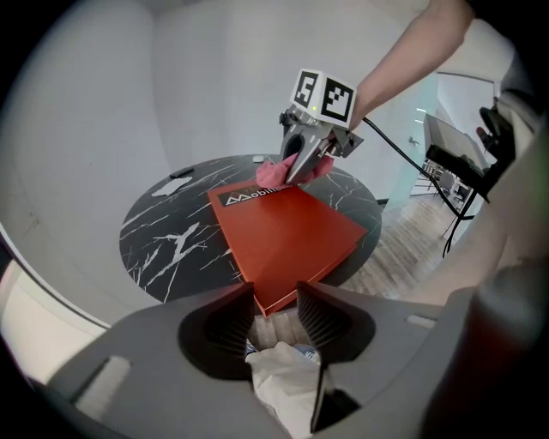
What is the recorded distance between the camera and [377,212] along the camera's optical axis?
10.03 inches

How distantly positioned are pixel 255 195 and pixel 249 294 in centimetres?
15.2

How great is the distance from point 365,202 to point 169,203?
50.8cm

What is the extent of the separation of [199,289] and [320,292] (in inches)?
5.51

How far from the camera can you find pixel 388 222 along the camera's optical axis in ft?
4.441

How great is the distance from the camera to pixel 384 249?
103.1 cm

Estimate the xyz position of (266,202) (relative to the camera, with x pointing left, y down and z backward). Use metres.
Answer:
(0.012, -0.024, -0.187)

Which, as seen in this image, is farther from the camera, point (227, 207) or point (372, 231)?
point (372, 231)

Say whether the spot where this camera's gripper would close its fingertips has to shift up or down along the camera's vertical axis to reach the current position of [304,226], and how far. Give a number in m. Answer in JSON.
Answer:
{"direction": "up", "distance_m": 0.044}

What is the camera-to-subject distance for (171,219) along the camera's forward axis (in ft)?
0.782

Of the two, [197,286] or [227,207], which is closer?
[197,286]

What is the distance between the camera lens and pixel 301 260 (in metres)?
0.124

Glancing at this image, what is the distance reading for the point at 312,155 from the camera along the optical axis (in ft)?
0.634

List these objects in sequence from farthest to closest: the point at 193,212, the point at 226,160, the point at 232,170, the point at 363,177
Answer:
1. the point at 363,177
2. the point at 226,160
3. the point at 232,170
4. the point at 193,212

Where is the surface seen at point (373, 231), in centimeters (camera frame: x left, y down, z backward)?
(-18.6, 2.2, -20.8)

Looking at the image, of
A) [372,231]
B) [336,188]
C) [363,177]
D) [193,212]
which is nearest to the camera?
[372,231]

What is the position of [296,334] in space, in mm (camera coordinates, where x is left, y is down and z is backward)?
(-126, 666, -592)

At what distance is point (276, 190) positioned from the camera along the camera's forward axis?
23.3cm

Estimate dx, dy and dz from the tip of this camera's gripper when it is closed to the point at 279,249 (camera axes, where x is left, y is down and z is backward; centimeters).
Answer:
(0.3, -2.2, -2.2)

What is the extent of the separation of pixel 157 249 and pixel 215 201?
0.442 ft

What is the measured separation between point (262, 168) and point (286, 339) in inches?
33.57

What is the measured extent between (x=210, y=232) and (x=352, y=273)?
0.744 ft

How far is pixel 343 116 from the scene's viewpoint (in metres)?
0.144

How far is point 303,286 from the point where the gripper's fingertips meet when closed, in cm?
2.5

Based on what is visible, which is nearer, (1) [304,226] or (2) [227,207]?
(1) [304,226]

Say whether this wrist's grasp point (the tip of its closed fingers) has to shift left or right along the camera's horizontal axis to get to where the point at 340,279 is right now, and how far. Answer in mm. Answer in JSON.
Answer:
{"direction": "right", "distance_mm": 74}

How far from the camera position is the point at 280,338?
58.0cm
